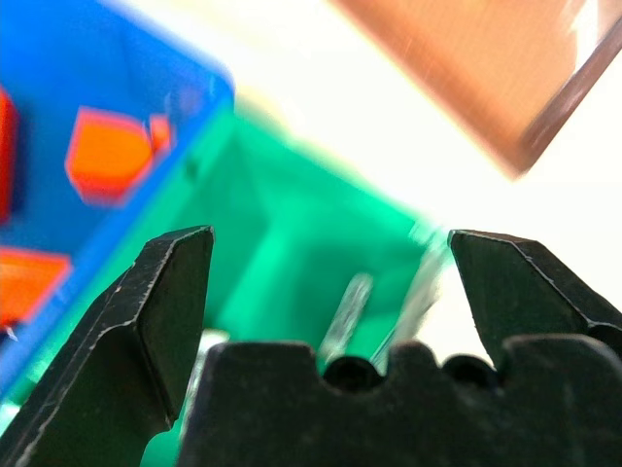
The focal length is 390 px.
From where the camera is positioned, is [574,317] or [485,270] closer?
[574,317]

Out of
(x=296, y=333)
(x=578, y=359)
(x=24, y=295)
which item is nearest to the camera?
(x=578, y=359)

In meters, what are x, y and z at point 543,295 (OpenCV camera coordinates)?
(0.042, 0.011, 0.067)

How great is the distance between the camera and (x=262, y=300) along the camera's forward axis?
0.21m

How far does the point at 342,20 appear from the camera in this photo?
282 millimetres

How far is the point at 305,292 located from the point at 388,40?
20.0 cm

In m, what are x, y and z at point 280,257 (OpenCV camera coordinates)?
(-0.014, 0.013, 0.215)

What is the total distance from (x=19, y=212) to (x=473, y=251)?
0.20 m

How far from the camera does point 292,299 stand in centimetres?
21.1

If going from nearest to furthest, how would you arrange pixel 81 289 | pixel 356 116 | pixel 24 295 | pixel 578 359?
1. pixel 578 359
2. pixel 81 289
3. pixel 24 295
4. pixel 356 116

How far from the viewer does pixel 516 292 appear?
75 millimetres

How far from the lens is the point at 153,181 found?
15.0 cm

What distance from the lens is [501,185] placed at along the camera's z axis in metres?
0.28

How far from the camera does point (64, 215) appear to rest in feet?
0.62

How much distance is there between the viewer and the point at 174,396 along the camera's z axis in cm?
6.9

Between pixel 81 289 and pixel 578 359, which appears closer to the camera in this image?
pixel 578 359

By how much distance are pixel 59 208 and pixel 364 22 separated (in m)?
0.24

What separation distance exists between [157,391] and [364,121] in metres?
0.24

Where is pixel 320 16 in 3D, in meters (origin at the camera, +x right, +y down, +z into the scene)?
(0.011, -0.160, 0.281)

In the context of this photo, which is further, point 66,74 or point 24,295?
point 66,74

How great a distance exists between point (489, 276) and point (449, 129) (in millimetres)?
222

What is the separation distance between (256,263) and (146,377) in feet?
0.49

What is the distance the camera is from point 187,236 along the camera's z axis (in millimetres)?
81
